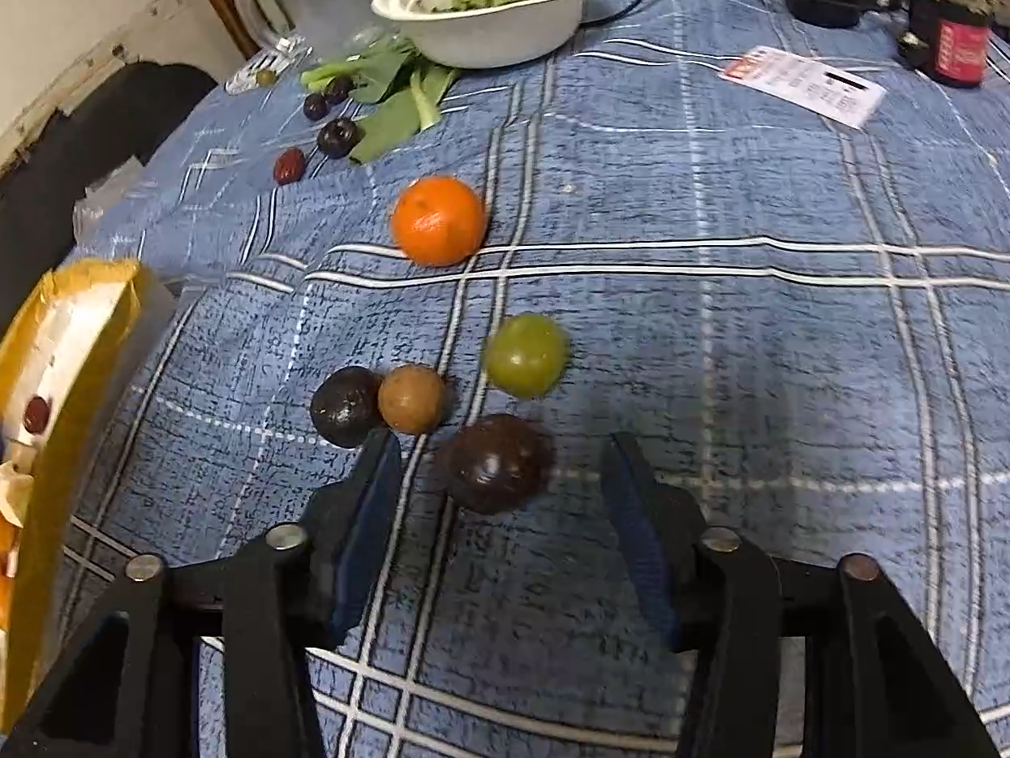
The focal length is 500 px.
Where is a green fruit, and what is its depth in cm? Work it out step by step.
Position in the image: (526, 358)
Edge pixels: (504, 390), (548, 317)
Apparent size = √((548 − 504)² + (390 − 317)²) = 85 px
Physical size ≈ 2.5 cm
Depth = focal length × physical size ÷ apparent size = 500 × 2.5 ÷ 85 = 14.7 cm
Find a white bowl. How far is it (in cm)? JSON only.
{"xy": [521, 32], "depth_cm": 25.3}
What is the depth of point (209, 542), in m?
0.149
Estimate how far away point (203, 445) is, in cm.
17.9
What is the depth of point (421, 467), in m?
0.147
